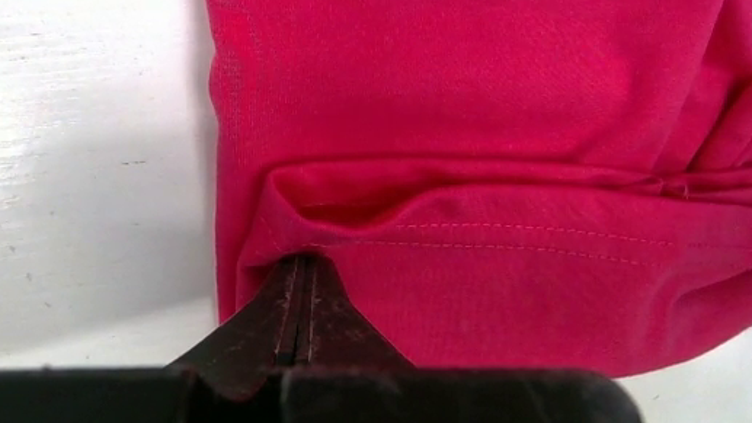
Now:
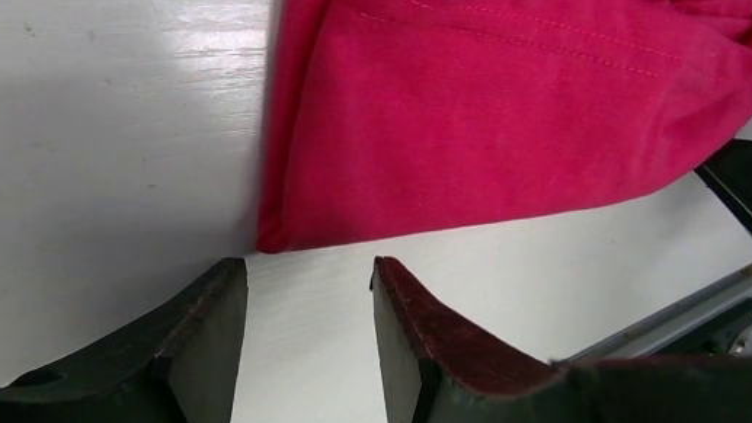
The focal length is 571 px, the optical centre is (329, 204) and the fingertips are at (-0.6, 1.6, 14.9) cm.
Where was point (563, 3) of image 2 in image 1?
[514, 207]
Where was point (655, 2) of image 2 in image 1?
[645, 186]
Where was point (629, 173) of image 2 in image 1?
[629, 353]
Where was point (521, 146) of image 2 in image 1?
[493, 330]
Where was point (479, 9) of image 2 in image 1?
[407, 227]
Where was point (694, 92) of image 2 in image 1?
[720, 264]
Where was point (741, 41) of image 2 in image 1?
out of view
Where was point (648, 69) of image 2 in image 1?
[633, 258]
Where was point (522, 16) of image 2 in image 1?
[465, 225]
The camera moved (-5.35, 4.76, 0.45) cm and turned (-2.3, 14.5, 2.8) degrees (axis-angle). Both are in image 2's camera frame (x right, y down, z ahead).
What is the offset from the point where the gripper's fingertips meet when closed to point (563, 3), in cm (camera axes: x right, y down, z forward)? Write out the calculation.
Same point in image 1: (514, 207)
Lens distortion: small
Corrected for the turn = (514, 207) rotated by (2.3, -14.5, -2.8) degrees = (363, 179)
Disparity in x = 363 - 563 = -200 px
Pixels from centre = 363 - 329 = 34 px
Depth = (focal length * move right - pixels from centre * move ahead) / disparity = (571 * (-5.35) - 34 * 0.45) / (-200) = (-3054.85 - 15.3) / (-200) = -3070.15 / (-200) = 15.4 cm
Right of the camera = (x - centre x) * depth / focal length = (563 - 329) * 15.4 / 571 = 6.3 cm
Down from the camera = (y - centre y) * depth / focal length = (3 - 204) * 15.4 / 571 = -5.4 cm
From the fingertips = (right, down, depth) - fingertips = (6.3, -5.4, 15.4) - (-0.6, 1.6, 14.9) = (6.9, -7.0, 0.5) cm
If I closed now, would that point be between the fingertips? no
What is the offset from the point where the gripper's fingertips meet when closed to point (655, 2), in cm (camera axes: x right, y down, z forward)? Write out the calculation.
Same point in image 1: (645, 186)
Lens distortion: small
Corrected for the turn = (645, 186) rotated by (2.3, -14.5, -2.8) degrees = (475, 155)
Disparity in x = 475 - 655 = -180 px
Pixels from centre = 475 - 329 = 146 px
Depth = (focal length * move right - pixels from centre * move ahead) / disparity = (571 * (-5.35) - 146 * 0.45) / (-180) = (-3054.85 - 65.7) / (-180) = -3120.55 / (-180) = 17.3 cm
Right of the camera = (x - centre x) * depth / focal length = (655 - 329) * 17.3 / 571 = 9.9 cm
Down from the camera = (y - centre y) * depth / focal length = (2 - 204) * 17.3 / 571 = -6.1 cm
From the fingertips = (right, down, depth) - fingertips = (9.9, -6.1, 17.3) - (-0.6, 1.6, 14.9) = (10.5, -7.7, 2.4) cm
If I closed now, would that point be between the fingertips? no
